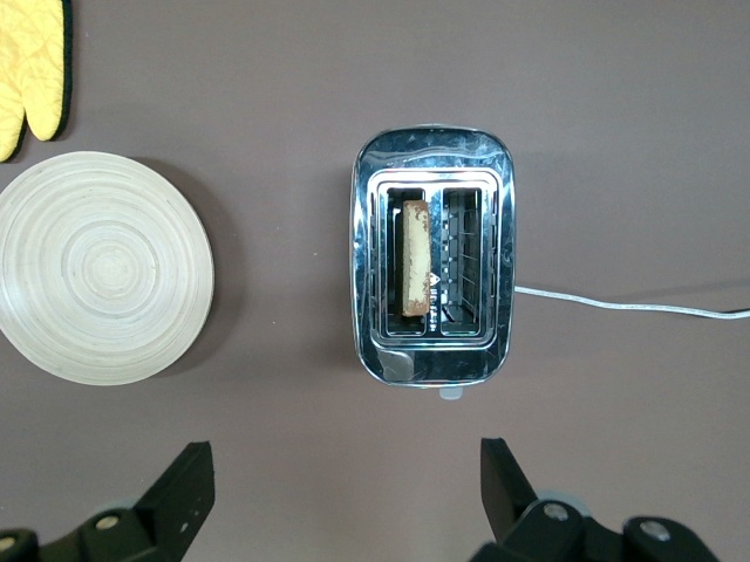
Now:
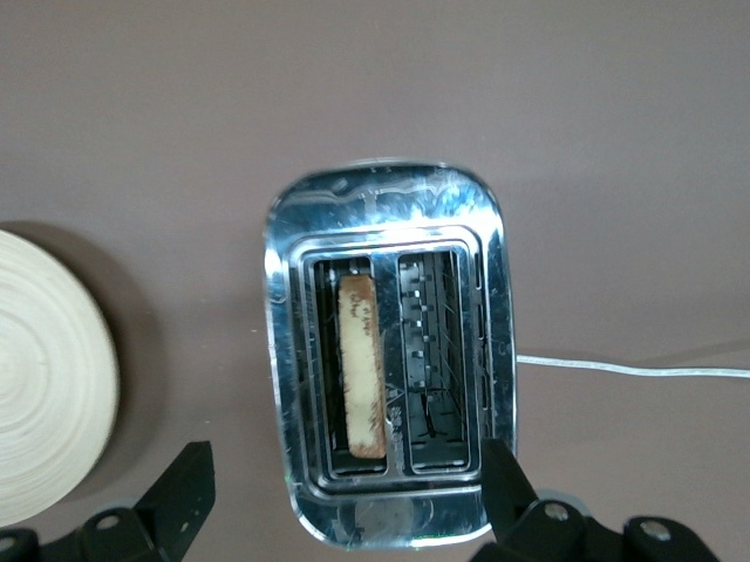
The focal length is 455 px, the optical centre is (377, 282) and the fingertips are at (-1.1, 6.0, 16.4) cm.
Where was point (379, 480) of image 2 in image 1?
[418, 338]
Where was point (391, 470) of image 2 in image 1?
[427, 332]
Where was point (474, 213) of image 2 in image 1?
[495, 164]
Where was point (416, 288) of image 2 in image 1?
[447, 222]
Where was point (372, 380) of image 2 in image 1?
[427, 258]
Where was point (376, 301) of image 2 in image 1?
[429, 214]
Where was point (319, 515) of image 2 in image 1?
[376, 359]
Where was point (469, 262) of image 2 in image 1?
[489, 197]
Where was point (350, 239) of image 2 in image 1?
[413, 175]
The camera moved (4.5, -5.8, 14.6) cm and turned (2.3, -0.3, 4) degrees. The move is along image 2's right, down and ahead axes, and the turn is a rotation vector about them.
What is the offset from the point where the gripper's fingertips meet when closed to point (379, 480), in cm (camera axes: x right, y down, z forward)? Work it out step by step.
In image 1: (418, 338)
Lens distortion: small
Without the rotation = (418, 338) rotated by (-2.3, 0.3, -4) degrees = (425, 354)
Shift in y = 354 - 480 = -126 px
Pixels from centre = 354 - 282 = 72 px
Depth = (focal length * move down - pixels from centre * move ahead) / shift = (455 * (-5.8) - 72 * 14.6) / (-126) = (-2639 - 1051.2) / (-126) = -3690.2 / (-126) = 29.3 cm
Right of the camera = (x - centre x) * depth / focal length = (379 - 377) * 29.3 / 455 = 0.1 cm
Down from the camera = (y - centre y) * depth / focal length = (480 - 282) * 29.3 / 455 = 12.8 cm
From the fingertips = (right, down, depth) - fingertips = (0.1, 12.8, 29.3) - (-1.1, 6.0, 16.4) = (1.2, 6.8, 12.9) cm
Is that point where the fingertips would close? no
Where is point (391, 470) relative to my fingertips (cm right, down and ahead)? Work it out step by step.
In image 1: (427, 332)
Lens distortion: small
Without the rotation = (427, 332) rotated by (-2.3, 0.3, -4) degrees = (434, 347)
Shift in y = 347 - 470 = -123 px
Pixels from centre = 347 - 282 = 65 px
Depth = (focal length * move down - pixels from centre * move ahead) / shift = (455 * (-5.8) - 65 * 14.6) / (-123) = (-2639 - 949) / (-123) = -3588 / (-123) = 29.2 cm
Right of the camera = (x - centre x) * depth / focal length = (391 - 377) * 29.2 / 455 = 0.9 cm
Down from the camera = (y - centre y) * depth / focal length = (470 - 282) * 29.2 / 455 = 12.1 cm
From the fingertips = (right, down, depth) - fingertips = (0.9, 12.1, 29.2) - (-1.1, 6.0, 16.4) = (2.0, 6.1, 12.8) cm
Is that point where the fingertips would close? no
